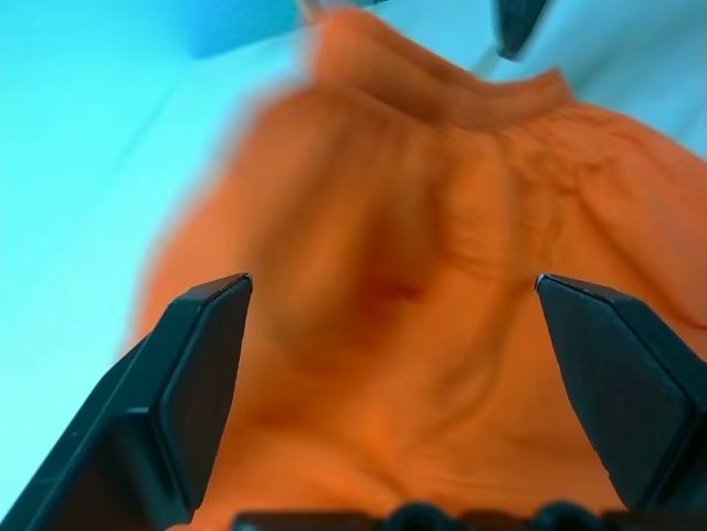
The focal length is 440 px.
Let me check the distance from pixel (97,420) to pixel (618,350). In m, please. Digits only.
0.083

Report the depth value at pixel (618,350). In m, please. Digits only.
0.076

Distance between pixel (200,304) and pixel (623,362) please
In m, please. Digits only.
0.074

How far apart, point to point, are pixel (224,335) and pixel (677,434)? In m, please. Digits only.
0.077

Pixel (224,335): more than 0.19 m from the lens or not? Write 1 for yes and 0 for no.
0

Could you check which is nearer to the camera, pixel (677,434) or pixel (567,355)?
pixel (677,434)

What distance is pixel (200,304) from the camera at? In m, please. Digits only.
0.077

